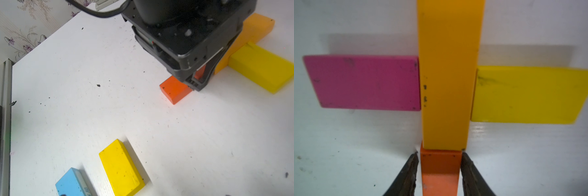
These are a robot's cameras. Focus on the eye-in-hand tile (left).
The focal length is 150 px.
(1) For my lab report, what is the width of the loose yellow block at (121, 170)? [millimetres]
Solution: approximately 33 mm
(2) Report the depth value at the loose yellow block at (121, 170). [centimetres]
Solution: approximately 16.9 cm
